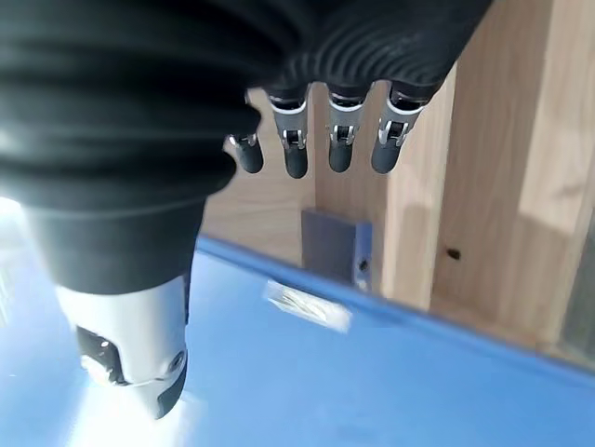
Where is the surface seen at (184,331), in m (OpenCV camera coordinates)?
(-0.032, 0.031, 0.093)

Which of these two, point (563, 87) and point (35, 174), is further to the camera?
point (563, 87)

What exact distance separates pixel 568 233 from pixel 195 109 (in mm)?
736

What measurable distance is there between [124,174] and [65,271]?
0.088 ft

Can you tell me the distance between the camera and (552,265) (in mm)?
571

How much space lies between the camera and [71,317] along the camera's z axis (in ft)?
0.225

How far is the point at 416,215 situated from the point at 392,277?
0.383 ft

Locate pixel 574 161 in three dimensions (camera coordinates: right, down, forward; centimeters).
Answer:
(52.2, -13.2, 52.7)

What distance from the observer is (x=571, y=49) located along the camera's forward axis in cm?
50.7

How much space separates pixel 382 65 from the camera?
77 mm

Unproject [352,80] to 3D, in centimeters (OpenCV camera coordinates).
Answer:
(1.9, -4.2, 8.1)

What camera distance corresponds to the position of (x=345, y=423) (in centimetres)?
15.1

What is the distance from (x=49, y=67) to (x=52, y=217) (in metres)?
0.026

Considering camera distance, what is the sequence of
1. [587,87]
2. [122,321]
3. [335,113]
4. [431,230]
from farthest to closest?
[587,87] > [431,230] > [335,113] > [122,321]

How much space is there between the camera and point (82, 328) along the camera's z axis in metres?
0.068

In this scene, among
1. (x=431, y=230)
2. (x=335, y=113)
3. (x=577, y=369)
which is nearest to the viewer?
(x=335, y=113)

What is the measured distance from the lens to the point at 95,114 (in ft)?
0.150

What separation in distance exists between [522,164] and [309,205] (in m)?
0.439

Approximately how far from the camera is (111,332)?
0.226 ft

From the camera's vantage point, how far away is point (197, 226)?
7.4cm

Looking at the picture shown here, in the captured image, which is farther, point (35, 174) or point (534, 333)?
point (534, 333)

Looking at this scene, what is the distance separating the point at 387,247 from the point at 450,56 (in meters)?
0.438
